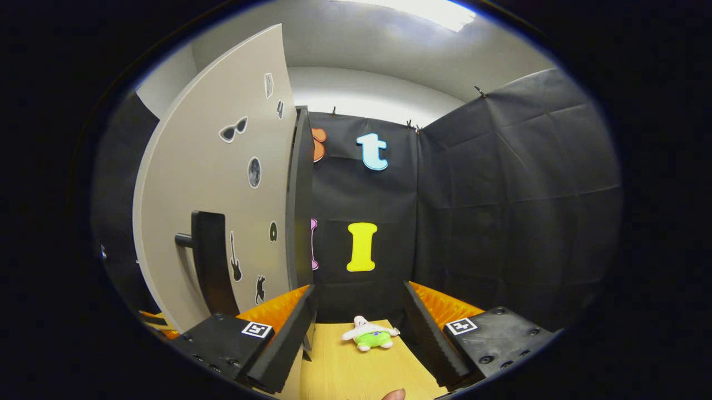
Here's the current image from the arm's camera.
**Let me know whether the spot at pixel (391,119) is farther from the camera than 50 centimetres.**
Yes.

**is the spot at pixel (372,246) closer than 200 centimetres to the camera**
Yes.

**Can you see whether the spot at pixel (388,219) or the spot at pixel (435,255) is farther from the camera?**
The spot at pixel (388,219).

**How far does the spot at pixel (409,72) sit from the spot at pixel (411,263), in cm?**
190.4 centimetres.

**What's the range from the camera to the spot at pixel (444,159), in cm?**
89.7 centimetres.

